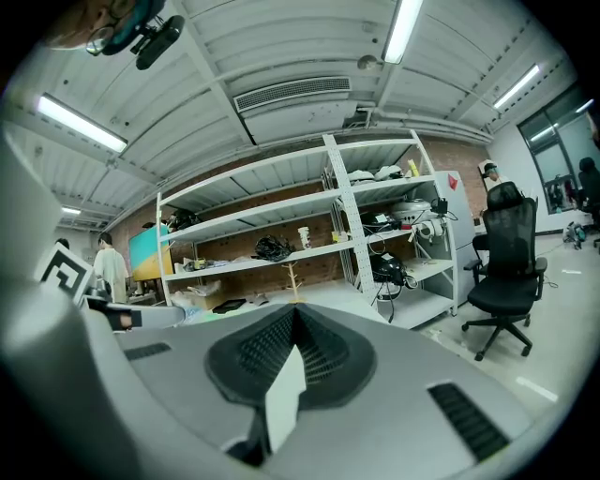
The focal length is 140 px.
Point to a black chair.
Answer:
(506, 281)

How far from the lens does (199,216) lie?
186.3cm

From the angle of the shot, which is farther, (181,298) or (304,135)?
(304,135)

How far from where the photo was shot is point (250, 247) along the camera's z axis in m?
1.803

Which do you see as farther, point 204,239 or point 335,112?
point 204,239

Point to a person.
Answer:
(108, 270)

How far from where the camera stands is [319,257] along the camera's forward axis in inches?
68.03

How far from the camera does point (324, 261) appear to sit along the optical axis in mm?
1718

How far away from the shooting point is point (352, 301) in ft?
2.009

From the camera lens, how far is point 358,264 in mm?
1033

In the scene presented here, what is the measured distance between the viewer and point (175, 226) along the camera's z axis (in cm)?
116.1

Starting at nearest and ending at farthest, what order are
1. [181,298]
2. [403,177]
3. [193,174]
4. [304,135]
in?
[403,177]
[181,298]
[304,135]
[193,174]

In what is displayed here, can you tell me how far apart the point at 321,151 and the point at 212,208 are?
1.627 metres

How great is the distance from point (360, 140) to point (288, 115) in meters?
1.157

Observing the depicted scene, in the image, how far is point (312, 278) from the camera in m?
1.712

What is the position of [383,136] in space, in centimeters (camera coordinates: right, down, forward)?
(138.2, -161.8, 180.9)

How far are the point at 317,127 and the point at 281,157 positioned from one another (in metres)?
1.018

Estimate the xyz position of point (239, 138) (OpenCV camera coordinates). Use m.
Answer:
(-0.919, -1.536, 1.870)

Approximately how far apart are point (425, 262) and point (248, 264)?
5.703ft
